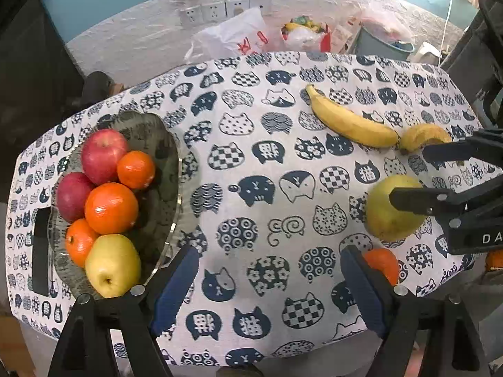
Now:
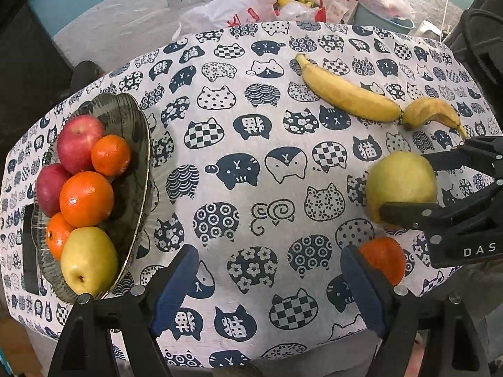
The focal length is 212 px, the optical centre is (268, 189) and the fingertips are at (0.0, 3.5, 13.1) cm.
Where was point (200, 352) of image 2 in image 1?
[217, 351]
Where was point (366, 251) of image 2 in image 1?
[366, 257]
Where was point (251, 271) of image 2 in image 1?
[267, 277]
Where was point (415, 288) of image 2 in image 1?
[413, 290]
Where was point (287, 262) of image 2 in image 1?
[298, 270]
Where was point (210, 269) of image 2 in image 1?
[231, 274]
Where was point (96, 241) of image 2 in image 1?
[124, 248]
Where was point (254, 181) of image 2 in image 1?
[270, 200]
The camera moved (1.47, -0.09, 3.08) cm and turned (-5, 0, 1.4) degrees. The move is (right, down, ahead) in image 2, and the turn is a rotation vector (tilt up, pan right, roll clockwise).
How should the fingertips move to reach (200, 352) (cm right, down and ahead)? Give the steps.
In image 1: (217, 351)
Lens distortion: too large to triangulate
Estimated depth ≈ 14.0 cm
Right of the camera ≈ -6.1 cm
Down from the camera ≈ 14.6 cm
Offset = (right, down, depth) - fingertips = (-6.1, 14.6, 14.0) - (0.0, 3.5, 13.1) = (-6.1, 11.1, 0.9) cm
Between the fingers? no
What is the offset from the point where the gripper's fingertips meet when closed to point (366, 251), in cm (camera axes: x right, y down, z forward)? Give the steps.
In image 1: (366, 257)
Lens distortion: too large to triangulate
Estimated depth ≈ 14.7 cm
Right of the camera ≈ 7.7 cm
Down from the camera ≈ 4.8 cm
Offset = (right, down, depth) - fingertips = (7.7, 4.8, 14.7) - (0.0, 3.5, 13.1) = (7.7, 1.3, 1.6) cm
Between the fingers? no
